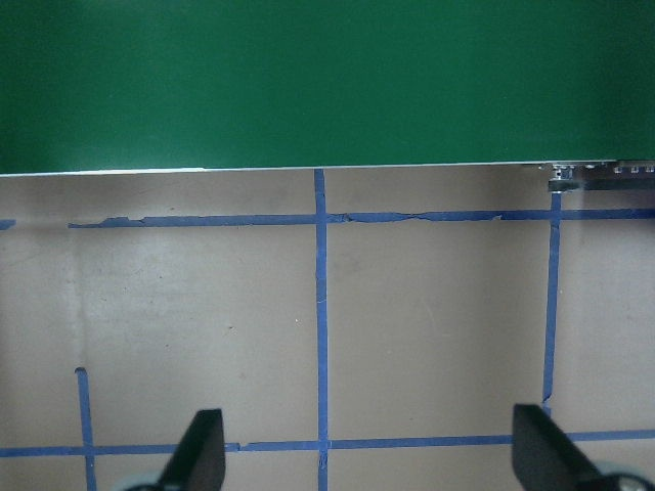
At what distance from the camera does the spot at pixel <139, 260> appear (cm)? Leave out the unit. Answer: 48.0
what is distance between the spot at pixel <457, 410> and the spot at pixel <391, 259>
Answer in cm. Leave out the unit. Answer: 18.0
How far is the spot at pixel <322, 254> from where the picture was taken (cm)? Leave out the unit. Answer: 48.4
